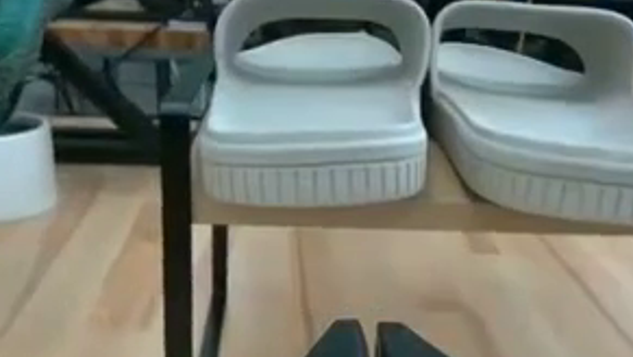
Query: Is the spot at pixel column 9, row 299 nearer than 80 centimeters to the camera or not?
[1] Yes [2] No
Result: 1
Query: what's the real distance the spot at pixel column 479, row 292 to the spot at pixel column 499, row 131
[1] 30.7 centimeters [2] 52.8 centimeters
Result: 1
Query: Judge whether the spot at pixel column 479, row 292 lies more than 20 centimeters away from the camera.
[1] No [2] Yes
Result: 2
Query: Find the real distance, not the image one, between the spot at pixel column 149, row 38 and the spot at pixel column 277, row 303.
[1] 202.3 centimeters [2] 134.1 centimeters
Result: 2
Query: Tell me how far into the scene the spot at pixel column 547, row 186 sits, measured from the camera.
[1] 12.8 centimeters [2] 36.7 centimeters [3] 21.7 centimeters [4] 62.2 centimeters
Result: 3
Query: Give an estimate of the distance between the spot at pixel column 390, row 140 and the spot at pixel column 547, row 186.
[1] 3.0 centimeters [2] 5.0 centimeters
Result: 2
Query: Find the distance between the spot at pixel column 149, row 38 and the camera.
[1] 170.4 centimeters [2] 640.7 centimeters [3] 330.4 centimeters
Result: 1
